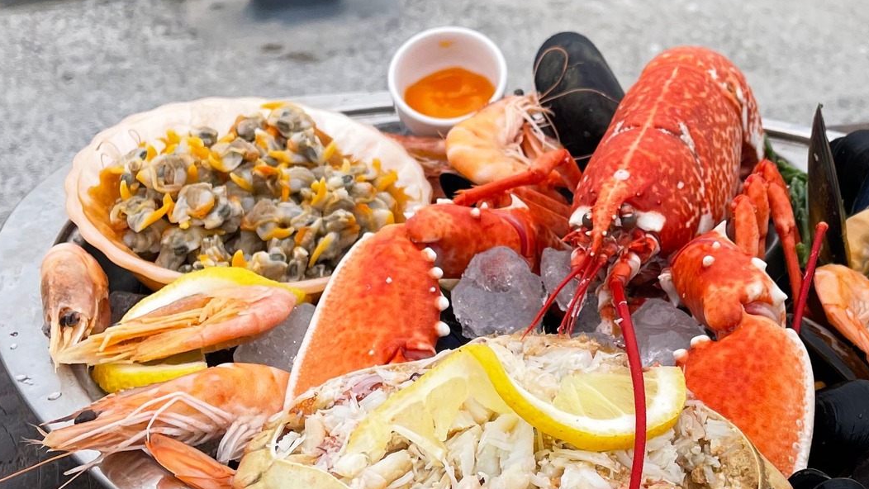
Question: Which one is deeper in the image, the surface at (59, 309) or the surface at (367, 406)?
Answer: surface at (59, 309)

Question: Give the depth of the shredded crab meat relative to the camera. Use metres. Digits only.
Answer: 0.476

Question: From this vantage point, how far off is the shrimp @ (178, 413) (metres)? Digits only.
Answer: 0.524

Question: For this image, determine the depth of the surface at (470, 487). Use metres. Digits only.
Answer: 0.473

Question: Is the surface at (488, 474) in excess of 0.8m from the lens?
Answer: no

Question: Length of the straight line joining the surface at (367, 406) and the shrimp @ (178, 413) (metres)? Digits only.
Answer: 0.072

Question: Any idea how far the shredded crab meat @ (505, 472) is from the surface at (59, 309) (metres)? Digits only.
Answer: 0.209

